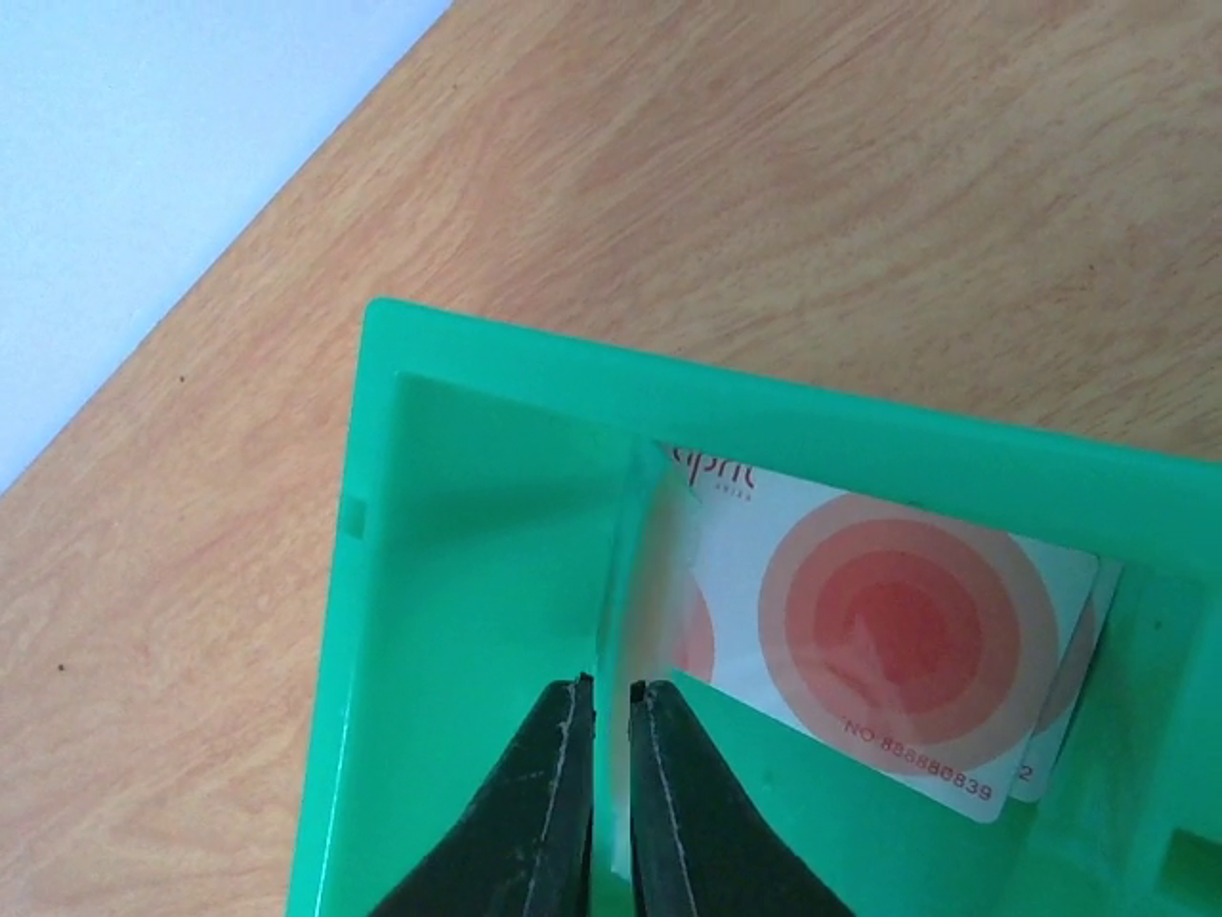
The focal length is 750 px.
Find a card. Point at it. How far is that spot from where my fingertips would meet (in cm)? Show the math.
Where the fingertips would meet: at (610, 719), depth ≈ 9.5 cm
Card: at (898, 631), depth ≈ 14.3 cm
Ahead = object depth − fingertip depth = 14.3 − 9.5 = 4.8 cm
Right of the fingertips ≈ 5.5 cm
Down from the fingertips ≈ 0.0 cm
Total distance = √(ahead² + right² + down²) = √(4.8² + 5.5² + 0.0²) = 7.3 cm
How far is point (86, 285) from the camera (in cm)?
26.0
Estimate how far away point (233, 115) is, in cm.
21.6
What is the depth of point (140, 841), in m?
0.317
